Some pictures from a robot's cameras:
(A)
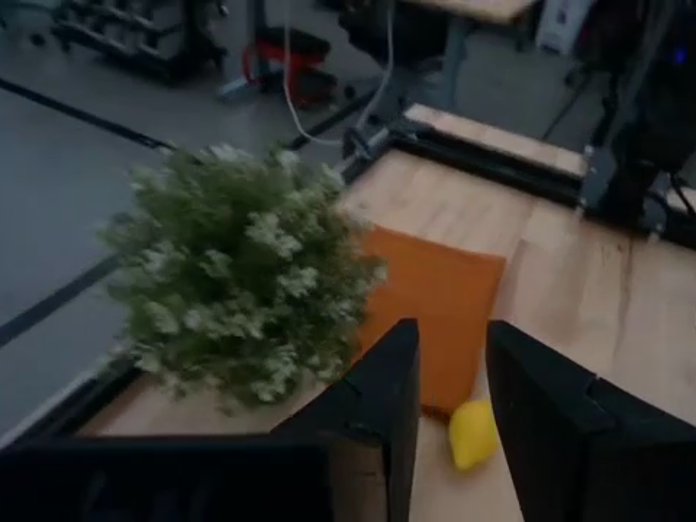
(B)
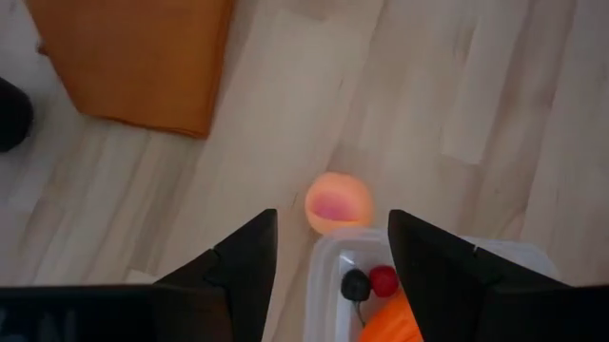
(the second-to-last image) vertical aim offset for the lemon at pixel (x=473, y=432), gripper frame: down: 19.7 centimeters
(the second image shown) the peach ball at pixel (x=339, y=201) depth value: 22.7 centimeters
